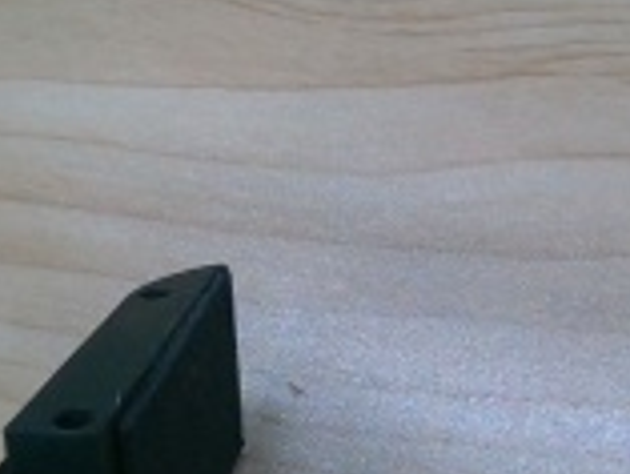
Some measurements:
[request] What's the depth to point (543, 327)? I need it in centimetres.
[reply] 11.1
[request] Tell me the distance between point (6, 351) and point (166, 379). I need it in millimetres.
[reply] 50
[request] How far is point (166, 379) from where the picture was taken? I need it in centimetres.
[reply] 7.4
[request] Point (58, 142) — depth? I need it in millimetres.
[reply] 134
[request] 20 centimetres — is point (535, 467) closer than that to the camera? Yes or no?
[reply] yes
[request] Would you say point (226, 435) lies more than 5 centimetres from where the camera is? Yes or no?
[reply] yes
